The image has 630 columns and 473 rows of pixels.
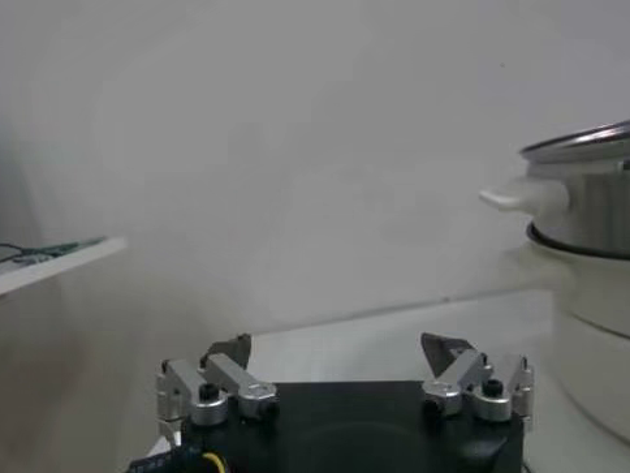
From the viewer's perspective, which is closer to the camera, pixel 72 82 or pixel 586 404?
pixel 586 404

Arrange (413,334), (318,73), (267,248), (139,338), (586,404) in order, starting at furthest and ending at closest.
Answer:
(139,338), (267,248), (318,73), (413,334), (586,404)

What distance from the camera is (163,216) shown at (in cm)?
70.8

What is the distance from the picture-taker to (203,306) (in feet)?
2.382

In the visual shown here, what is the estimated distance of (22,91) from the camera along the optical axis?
2.322ft

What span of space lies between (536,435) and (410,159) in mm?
405

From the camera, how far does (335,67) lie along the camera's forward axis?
24.68 inches

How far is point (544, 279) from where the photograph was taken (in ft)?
1.050

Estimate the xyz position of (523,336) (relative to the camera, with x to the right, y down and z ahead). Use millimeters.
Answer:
(245, 118, 498)

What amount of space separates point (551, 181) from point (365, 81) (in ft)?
1.253

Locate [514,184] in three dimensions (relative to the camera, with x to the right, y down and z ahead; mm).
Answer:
(156, -41, 334)

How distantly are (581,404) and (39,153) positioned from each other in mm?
829

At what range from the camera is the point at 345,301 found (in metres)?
0.688

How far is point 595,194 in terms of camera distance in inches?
10.77

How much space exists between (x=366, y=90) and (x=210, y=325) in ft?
1.497

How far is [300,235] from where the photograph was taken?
0.680m

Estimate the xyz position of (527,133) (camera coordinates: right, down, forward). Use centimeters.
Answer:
(30.1, -14.5, 60.4)

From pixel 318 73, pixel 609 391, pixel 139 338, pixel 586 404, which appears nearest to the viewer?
pixel 609 391

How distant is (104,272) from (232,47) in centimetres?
43.5

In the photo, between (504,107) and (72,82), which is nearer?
(504,107)

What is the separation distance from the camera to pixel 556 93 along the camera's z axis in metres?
0.588

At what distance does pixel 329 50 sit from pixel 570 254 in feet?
1.514

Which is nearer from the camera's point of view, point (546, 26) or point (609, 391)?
point (609, 391)
